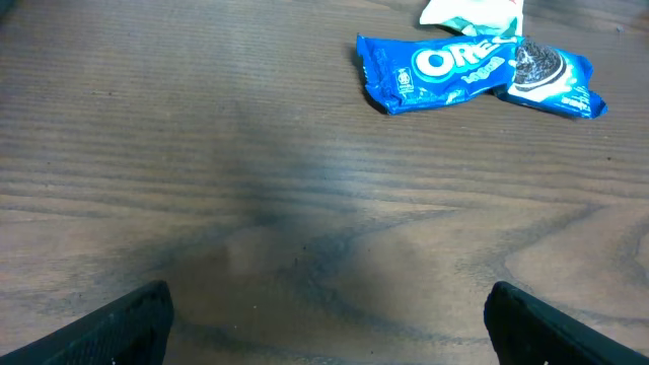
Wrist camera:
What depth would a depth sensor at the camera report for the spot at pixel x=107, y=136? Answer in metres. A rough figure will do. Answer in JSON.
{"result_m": 0.19}

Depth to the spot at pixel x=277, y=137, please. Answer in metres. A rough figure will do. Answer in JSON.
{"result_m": 0.20}

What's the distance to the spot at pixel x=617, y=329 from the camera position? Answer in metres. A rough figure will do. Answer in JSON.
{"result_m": 0.19}

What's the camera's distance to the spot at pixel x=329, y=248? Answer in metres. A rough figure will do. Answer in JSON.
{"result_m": 0.18}

